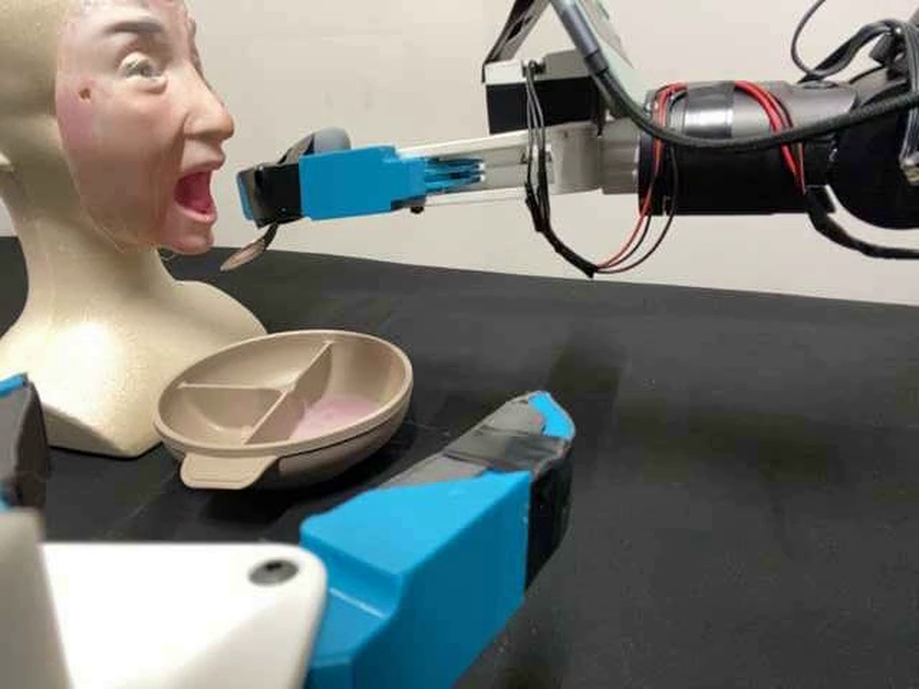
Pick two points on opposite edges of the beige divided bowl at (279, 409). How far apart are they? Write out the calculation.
Actual size ≈ 15.0 cm
Opposite edges: (157, 429), (411, 390)
Size in the image = √((411 − 157)² + (429 − 390)²) = 257 px
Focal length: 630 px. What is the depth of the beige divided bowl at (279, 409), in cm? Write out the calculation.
Distance from the camera = focal length × actual size / size in the image = 630 × 15.0 / 257 = 36.8 cm
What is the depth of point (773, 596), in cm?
31.0
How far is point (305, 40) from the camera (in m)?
0.72
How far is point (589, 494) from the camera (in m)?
0.38
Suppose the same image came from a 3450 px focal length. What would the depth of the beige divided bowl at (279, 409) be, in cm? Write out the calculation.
Distance from the camera = focal length × actual size / size in the image = 3450 × 15.0 / 257 = 201.4 cm
